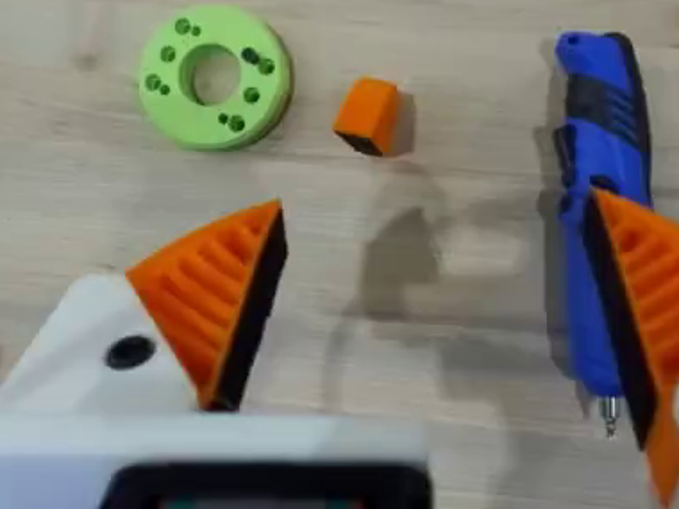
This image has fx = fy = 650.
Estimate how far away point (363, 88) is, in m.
0.34
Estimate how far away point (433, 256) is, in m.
0.40
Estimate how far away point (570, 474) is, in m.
0.38
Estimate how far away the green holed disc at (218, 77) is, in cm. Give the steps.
Physical span ≈ 9.0 cm
Endpoints: (140, 77), (290, 77)
Apparent span = 290 - 140 = 150 px
Distance from the camera = focal length * physical span / apparent span = 650 * 9.0 / 150 = 39.0 cm
